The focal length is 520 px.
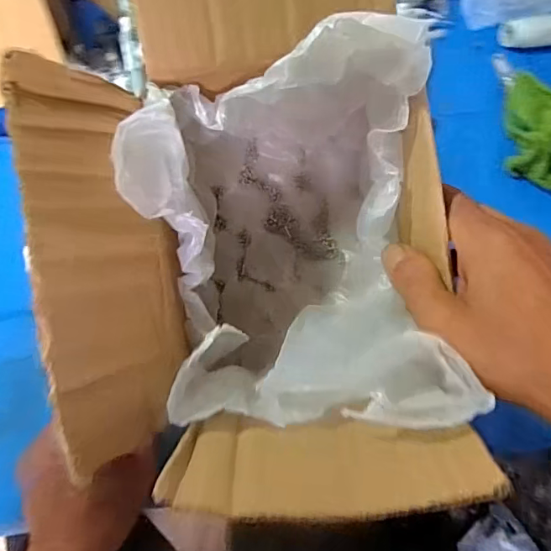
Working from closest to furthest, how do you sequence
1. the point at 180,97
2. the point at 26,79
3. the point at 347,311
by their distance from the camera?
the point at 26,79, the point at 180,97, the point at 347,311

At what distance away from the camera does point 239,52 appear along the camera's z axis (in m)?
0.277

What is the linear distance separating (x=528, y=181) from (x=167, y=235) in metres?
0.412

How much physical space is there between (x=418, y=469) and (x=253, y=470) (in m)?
0.071

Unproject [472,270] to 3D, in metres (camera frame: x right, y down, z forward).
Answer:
(0.098, -0.003, 0.265)

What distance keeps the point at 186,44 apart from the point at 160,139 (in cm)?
5.6

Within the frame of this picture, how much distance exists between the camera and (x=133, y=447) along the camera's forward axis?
0.251 m

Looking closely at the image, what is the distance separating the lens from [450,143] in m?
0.575

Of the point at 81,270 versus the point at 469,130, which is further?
the point at 469,130

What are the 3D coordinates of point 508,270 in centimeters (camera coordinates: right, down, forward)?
(11.3, -0.3, 25.9)

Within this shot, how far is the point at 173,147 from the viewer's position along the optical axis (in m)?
0.275

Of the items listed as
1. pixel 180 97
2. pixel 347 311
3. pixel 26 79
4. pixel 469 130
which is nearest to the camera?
pixel 26 79

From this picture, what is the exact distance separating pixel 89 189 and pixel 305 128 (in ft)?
0.562

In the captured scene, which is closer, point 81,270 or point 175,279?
point 81,270

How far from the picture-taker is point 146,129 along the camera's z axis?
26.0 centimetres

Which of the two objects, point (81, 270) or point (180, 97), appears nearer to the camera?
point (81, 270)

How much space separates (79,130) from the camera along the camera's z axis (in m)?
0.238

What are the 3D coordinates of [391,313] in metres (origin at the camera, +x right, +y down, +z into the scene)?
(0.069, 0.022, 0.315)

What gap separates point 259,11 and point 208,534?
944mm

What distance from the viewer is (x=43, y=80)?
236 millimetres

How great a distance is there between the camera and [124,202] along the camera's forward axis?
261 millimetres

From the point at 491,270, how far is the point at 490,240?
0.017 meters

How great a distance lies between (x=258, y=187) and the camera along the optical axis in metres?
0.367
